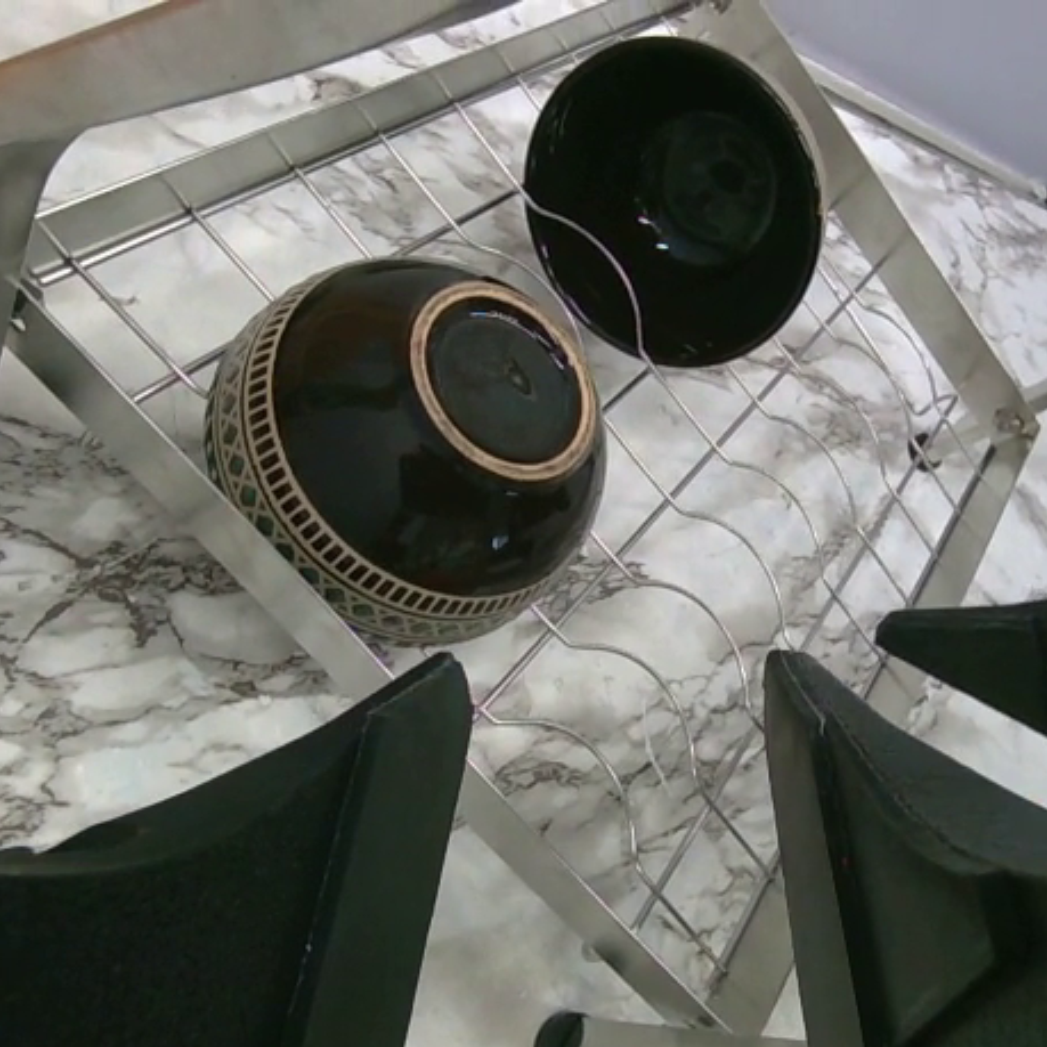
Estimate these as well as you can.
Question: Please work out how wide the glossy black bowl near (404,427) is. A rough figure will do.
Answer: around 4 in

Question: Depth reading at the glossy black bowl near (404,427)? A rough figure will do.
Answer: around 8 in

